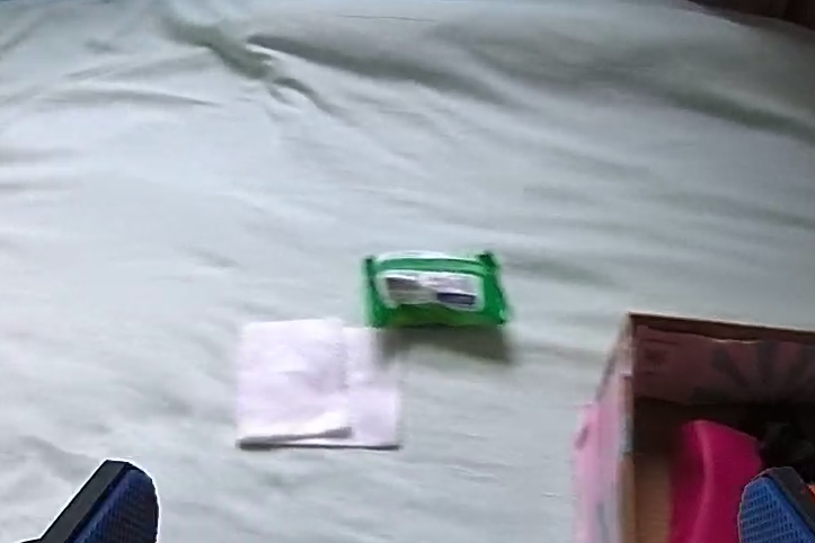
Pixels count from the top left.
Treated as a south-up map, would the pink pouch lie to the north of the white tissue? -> yes
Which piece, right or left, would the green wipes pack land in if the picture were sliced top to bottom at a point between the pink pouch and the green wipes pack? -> left
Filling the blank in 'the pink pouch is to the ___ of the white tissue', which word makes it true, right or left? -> right
